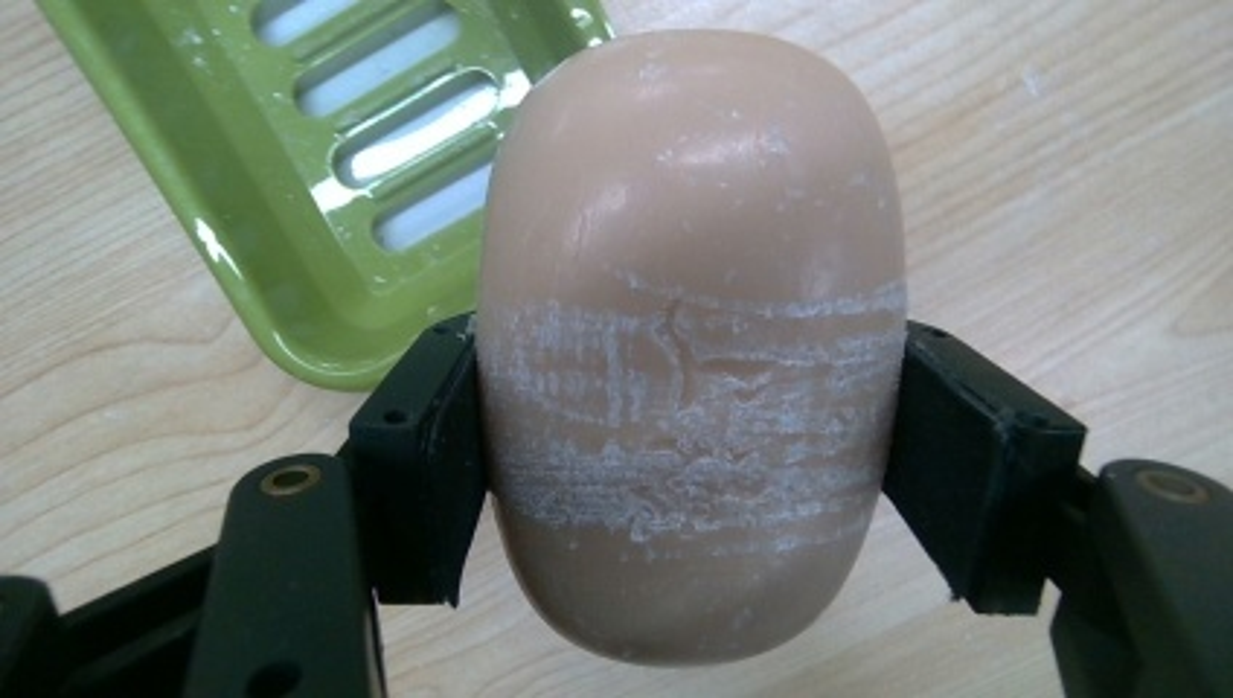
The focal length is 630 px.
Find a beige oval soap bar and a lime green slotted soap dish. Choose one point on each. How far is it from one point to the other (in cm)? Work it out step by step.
Beige oval soap bar: pixel (690, 321), depth: about 6.4 cm
Lime green slotted soap dish: pixel (315, 111), depth: about 14.8 cm
Difference in the image plane: about 9.5 cm
Depth difference = 14.8 - 6.4 = 8.4 cm
Straight-line distance = sqrt(difference in the image plane^2 + depth difference^2) = sqrt(9.5^2 + 8.4^2) = 12.7 cm
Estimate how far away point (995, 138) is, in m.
0.161
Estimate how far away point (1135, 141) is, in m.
0.162
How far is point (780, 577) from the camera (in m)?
0.074
